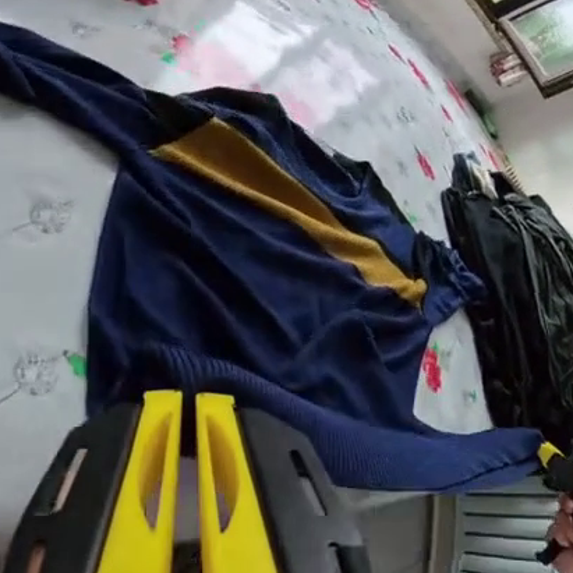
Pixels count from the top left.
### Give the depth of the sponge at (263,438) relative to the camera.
not in frame

### Could you check which is nearer to the camera, the dark blue long sleeve at (247,269) or the point at (32,368)?
the point at (32,368)

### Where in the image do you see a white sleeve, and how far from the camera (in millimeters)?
white sleeve not found

